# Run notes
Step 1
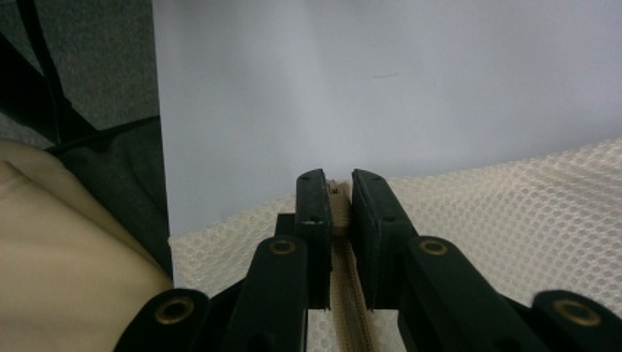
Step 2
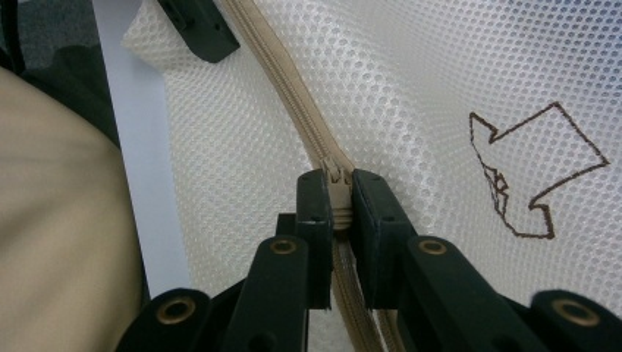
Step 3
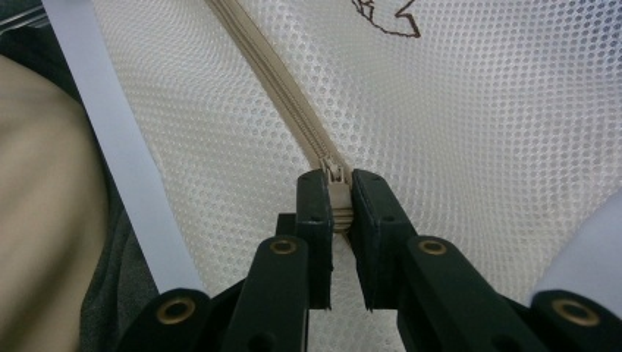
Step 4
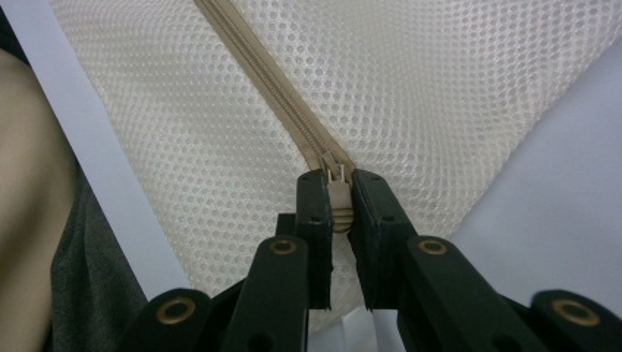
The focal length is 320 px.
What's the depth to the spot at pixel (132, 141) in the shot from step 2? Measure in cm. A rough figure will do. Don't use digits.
sixteen centimetres
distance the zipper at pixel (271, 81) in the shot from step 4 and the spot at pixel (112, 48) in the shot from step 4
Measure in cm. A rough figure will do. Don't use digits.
ten centimetres
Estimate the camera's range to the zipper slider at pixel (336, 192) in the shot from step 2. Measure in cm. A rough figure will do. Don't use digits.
ten centimetres
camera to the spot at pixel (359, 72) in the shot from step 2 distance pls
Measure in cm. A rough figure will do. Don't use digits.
ten centimetres
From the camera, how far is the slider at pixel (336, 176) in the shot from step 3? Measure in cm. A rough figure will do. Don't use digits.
ten centimetres
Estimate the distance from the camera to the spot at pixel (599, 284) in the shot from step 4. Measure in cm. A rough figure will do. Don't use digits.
thirteen centimetres
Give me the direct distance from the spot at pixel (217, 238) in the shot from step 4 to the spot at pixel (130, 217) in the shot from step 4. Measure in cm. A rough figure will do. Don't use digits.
six centimetres
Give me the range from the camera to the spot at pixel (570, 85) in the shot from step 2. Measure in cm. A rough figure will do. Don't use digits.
fifteen centimetres
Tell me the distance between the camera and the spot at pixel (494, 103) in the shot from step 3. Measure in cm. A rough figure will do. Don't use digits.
seventeen centimetres
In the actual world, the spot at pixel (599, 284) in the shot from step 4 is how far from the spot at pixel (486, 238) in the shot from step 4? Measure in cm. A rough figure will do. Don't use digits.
four centimetres
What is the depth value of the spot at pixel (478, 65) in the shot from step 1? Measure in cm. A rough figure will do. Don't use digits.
sixteen centimetres
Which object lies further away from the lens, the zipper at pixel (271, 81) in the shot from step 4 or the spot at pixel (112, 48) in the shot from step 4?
the spot at pixel (112, 48) in the shot from step 4
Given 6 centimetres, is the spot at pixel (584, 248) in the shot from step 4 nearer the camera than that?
no
